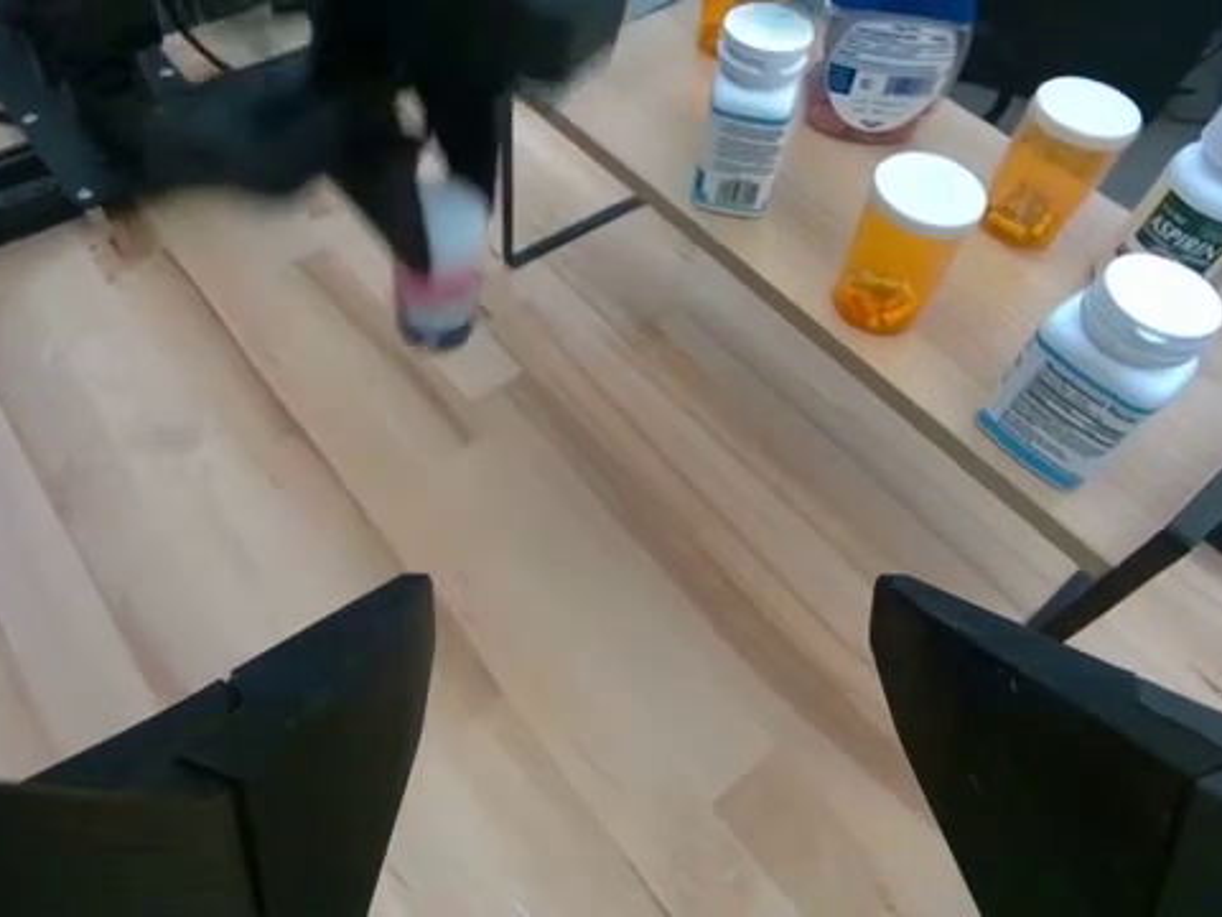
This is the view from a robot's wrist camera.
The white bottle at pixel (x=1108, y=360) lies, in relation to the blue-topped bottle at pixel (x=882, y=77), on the right side of it in the image.
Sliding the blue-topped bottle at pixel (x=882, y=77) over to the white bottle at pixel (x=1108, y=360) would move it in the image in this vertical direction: down.
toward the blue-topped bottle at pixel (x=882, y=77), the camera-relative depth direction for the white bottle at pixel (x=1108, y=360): farther
